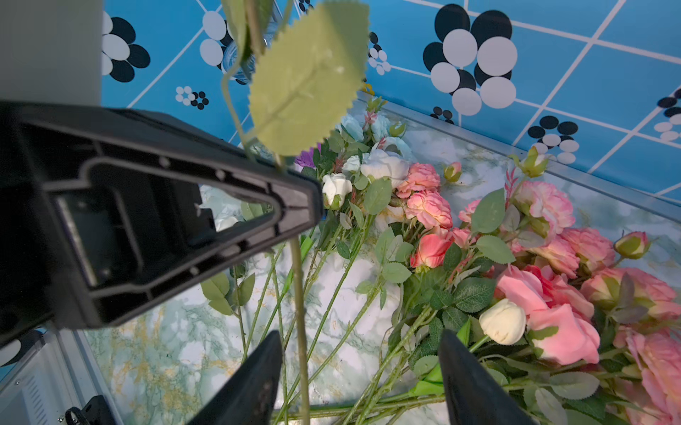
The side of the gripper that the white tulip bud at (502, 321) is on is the right.
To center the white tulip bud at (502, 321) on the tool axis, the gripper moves 0.152 metres to the right and 0.120 metres down.
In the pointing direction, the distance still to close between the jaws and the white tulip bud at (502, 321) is 0.110 metres.
